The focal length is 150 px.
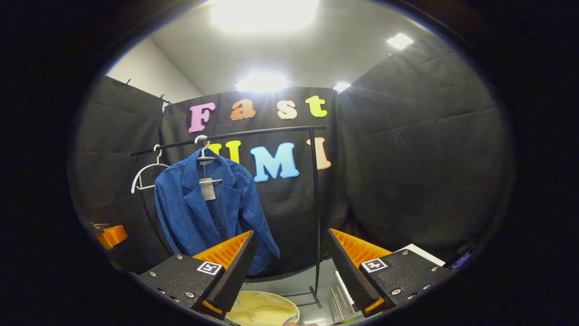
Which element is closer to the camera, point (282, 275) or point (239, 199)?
point (239, 199)

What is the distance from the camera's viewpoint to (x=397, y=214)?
68.7 cm

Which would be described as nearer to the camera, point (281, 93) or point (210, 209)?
point (210, 209)

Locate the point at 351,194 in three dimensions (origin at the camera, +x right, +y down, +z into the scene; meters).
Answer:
(0.501, 0.255, 1.104)

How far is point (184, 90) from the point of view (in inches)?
67.40

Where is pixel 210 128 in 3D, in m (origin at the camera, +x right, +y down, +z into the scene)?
(-0.711, -0.378, 1.100)

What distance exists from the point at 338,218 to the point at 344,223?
0.294 feet

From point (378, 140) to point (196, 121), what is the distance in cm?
152.0

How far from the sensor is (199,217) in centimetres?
38.9

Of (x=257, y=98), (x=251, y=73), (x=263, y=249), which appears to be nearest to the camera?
(x=263, y=249)

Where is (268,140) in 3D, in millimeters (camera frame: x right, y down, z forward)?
(-176, -233, 1118)

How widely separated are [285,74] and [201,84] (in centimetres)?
173.4

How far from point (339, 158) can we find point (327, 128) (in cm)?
31.1

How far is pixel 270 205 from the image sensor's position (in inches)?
40.50

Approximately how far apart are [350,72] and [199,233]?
361.0 cm

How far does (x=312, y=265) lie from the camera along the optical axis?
1.05 m

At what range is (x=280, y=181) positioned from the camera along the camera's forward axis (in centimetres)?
107.9

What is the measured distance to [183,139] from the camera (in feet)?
3.39

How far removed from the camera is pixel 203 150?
0.46m

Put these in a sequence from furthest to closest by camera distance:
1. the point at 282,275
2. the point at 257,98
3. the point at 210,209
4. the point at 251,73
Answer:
the point at 251,73
the point at 257,98
the point at 282,275
the point at 210,209

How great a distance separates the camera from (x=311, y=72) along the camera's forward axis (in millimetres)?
2359

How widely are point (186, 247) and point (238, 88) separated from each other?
10.087 feet

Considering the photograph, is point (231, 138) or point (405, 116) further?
point (231, 138)
